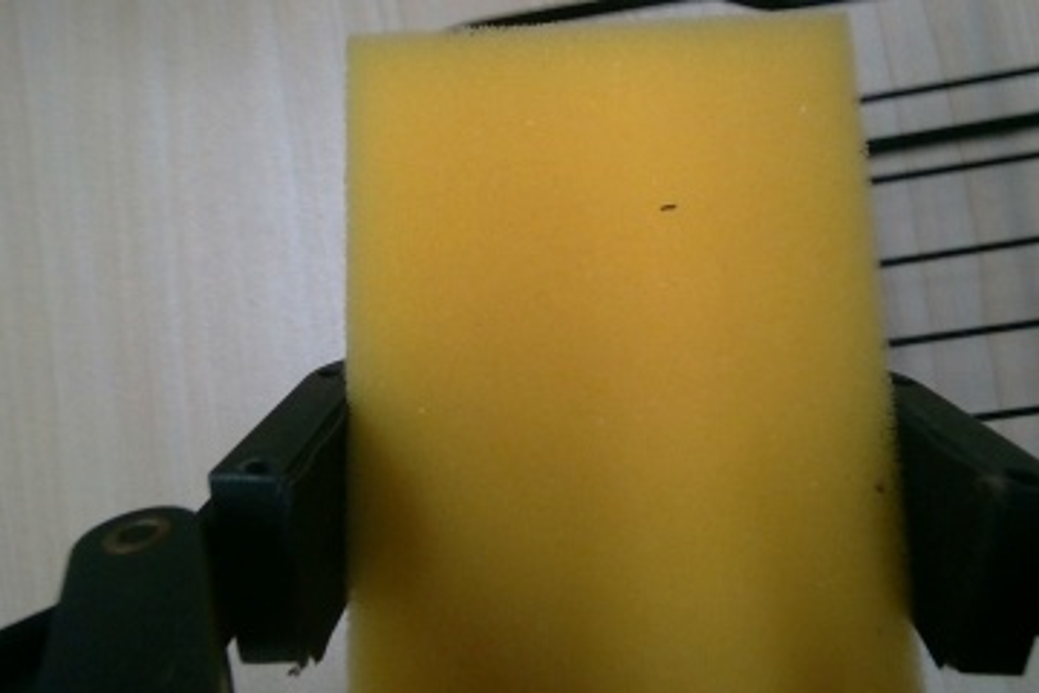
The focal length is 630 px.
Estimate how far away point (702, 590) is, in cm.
6.6
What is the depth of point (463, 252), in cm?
7.0
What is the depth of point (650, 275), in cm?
6.8
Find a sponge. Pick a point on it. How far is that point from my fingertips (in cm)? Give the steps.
Where the fingertips would meet: at (591, 382), depth: about 11.2 cm
Sponge: at (610, 333), depth: about 6.8 cm
Ahead = object depth - fingertip depth = 6.8 - 11.2 = -4.4 cm
Right of the fingertips: about -0.1 cm
Down from the fingertips: about -0.8 cm
Straight-line distance = sqrt(ahead^2 + right^2 + down^2) = sqrt((-4.4)^2 + (-0.1)^2 + (-0.8)^2) = 4.5 cm
